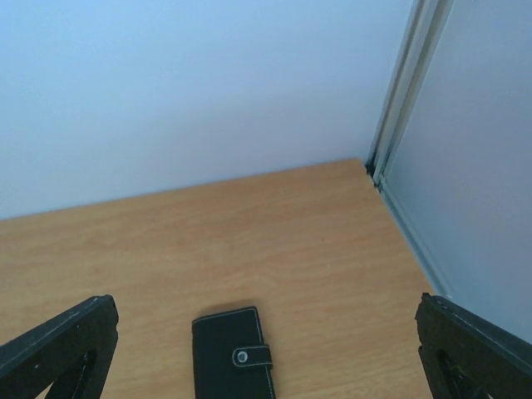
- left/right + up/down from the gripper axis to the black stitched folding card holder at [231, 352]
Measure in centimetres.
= left: 3.5 and down: 21.5
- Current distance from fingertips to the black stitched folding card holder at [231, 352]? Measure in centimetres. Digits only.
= 26.9
